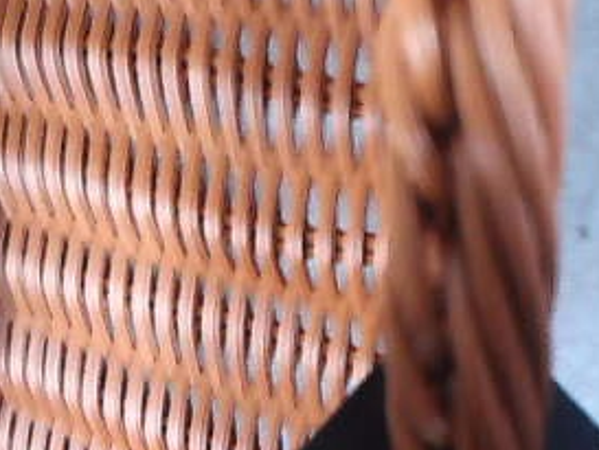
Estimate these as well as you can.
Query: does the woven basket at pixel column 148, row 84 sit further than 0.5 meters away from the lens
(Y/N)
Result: N.
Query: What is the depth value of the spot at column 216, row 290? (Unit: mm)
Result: 193 millimeters.
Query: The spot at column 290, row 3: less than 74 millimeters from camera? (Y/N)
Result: N.
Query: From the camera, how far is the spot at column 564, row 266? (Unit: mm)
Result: 288 millimeters.
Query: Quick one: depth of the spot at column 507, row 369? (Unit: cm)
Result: 9 centimeters.
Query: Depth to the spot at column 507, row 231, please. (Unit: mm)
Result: 83 millimeters.
